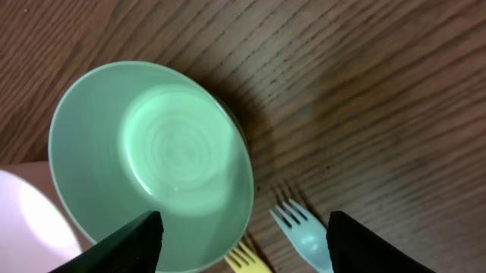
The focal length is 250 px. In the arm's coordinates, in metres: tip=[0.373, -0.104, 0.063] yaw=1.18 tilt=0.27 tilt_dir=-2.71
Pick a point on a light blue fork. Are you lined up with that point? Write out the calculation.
Light blue fork: at (306, 232)
Where the gripper would land: (262, 162)
Gap right in the picture ≈ 0.031 m
Gap up in the picture ≈ -0.043 m
Picture right, in the arm's axes = (cos(yaw), sin(yaw)) = (cos(1.18), sin(1.18)) = (0.381, 0.925)
Picture up, in the arm's axes = (-sin(yaw), cos(yaw)) = (-0.925, 0.381)
Move = gap right * picture right + gap up * picture up = 0.031 * (0.381, 0.925) + (-0.043) * (-0.925, 0.381) = (0.052, 0.012) m
Goal = tip + move = (0.373, -0.104) + (0.052, 0.012) = (0.425, -0.092) m
Distance to move = sqrt(0.052^2 + 0.012^2) = 0.053 m
Lined up (within 0.02 m)? 0.053 >= 0.02, so no
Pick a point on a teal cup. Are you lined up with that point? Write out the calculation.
Teal cup: at (149, 152)
Where the gripper would land: (262, 162)
Gap right in the picture ≈ -0.082 m
Gap up in the picture ≈ 0.003 m
Picture right, in the arm's axes = (cos(yaw), sin(yaw)) = (cos(1.18), sin(1.18)) = (0.381, 0.925)
Picture up, in the arm's axes = (-sin(yaw), cos(yaw)) = (-0.925, 0.381)
Move = gap right * picture right + gap up * picture up = -0.082 * (0.381, 0.925) + 0.003 * (-0.925, 0.381) = (-0.034, -0.075) m
Goal = tip + move = (0.373, -0.104) + (-0.034, -0.075) = (0.339, -0.179) m
Distance to move = sqrt((-0.034)^2 + (-0.075)^2) = 0.082 m
Lined up (within 0.02 m)? 0.082 >= 0.02, so no
